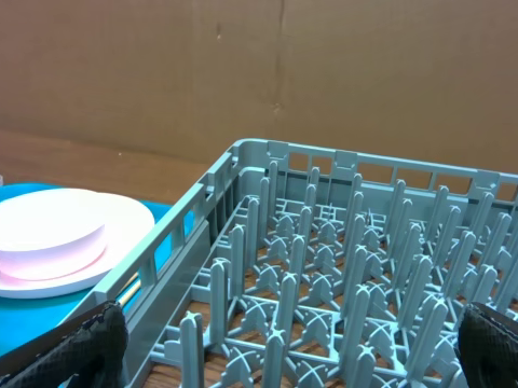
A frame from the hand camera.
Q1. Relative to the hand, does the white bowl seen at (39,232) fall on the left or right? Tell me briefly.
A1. Left, no doubt.

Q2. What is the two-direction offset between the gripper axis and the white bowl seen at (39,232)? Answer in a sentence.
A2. It's 23.8 cm left and 9.8 cm down in the gripper's frame.

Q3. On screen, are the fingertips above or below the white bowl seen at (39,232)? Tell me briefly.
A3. In the picture, the fingertips are below the white bowl seen at (39,232).

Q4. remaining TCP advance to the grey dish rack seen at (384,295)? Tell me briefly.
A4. 19.4 cm.

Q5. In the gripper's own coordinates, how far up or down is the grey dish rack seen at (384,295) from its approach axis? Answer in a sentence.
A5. Move the gripper 15.9 cm down.

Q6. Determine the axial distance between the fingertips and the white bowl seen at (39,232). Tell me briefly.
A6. 20.7 cm in the pointing direction.

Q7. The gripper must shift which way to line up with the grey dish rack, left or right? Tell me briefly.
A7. right

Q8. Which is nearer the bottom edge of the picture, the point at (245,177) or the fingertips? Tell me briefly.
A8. The fingertips are closer to the bottom edge than the point at (245,177).

